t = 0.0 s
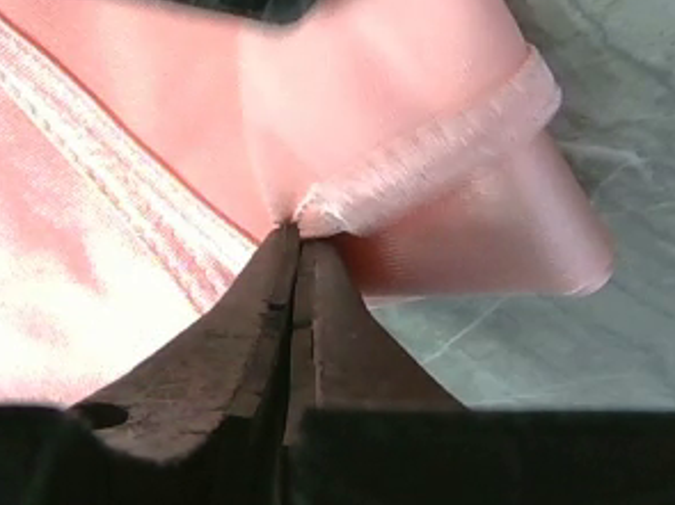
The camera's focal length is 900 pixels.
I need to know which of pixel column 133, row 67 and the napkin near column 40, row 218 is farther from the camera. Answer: the napkin near column 40, row 218
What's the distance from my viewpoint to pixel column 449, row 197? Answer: 4.7 inches
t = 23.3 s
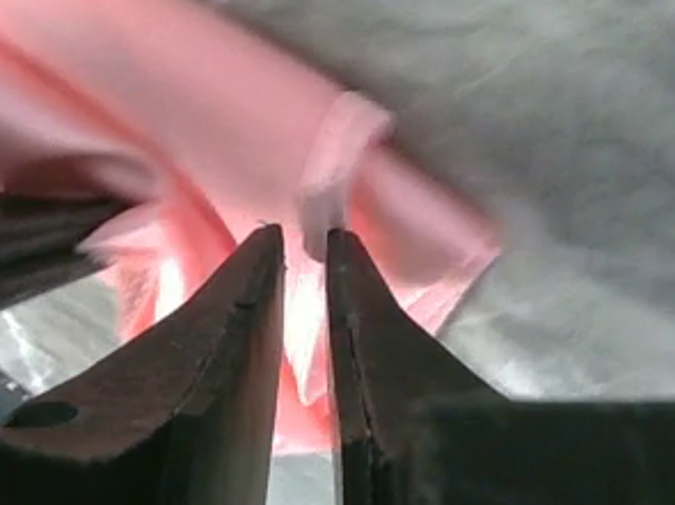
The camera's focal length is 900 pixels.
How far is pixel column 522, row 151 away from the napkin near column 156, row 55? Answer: 2.7 inches
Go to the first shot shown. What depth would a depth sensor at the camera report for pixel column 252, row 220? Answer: 5.9 inches
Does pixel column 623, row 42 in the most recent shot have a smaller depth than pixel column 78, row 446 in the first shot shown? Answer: no
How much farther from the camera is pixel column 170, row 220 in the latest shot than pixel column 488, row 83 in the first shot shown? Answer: 2.8 inches
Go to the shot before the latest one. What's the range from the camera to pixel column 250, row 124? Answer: 5.2 inches
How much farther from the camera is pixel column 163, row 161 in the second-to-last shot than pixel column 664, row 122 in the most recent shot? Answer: 1.1 inches
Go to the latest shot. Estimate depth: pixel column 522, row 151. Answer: 5.4 inches
